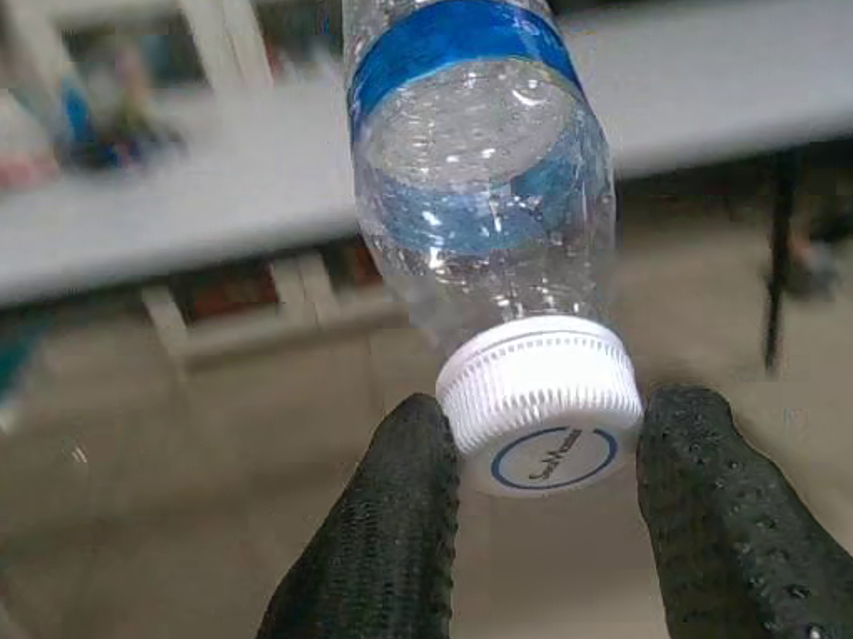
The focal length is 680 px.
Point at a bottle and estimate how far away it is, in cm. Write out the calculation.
Location: (486, 197)
Edges: (371, 247), (613, 216)
Size in the image = sqrt((613 - 371)**2 + (247 - 216)**2) = 244 px
Physical size ~ 4.7 cm
Distance = focal length * physical size / size in the image = 680 * 4.7 / 244 = 13.1 cm
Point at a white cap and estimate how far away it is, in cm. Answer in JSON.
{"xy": [540, 397], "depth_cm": 9.1}
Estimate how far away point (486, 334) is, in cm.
10.2
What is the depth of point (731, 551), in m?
0.064
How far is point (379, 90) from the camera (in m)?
0.132
